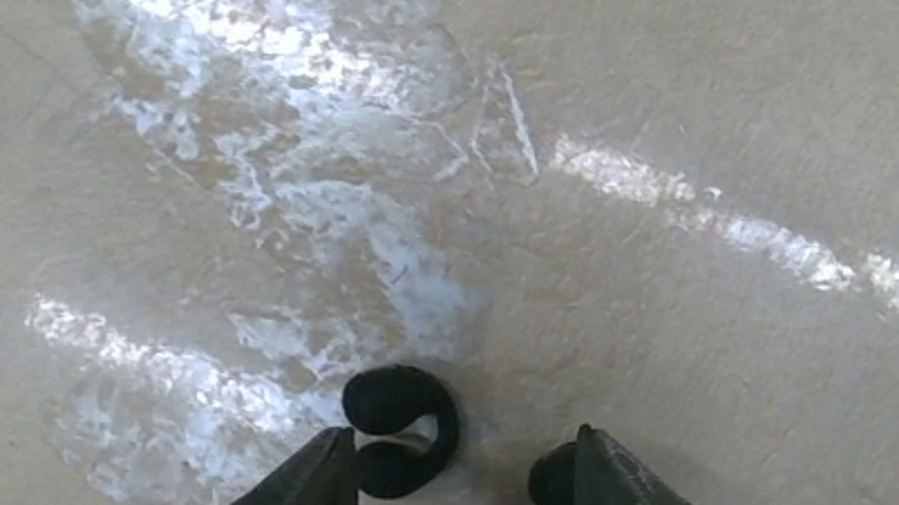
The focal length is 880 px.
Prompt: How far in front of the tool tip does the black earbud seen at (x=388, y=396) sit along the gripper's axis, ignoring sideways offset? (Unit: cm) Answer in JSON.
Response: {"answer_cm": 1.9}

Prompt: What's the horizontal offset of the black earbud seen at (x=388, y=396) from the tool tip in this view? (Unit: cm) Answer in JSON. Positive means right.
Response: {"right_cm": -1.5}

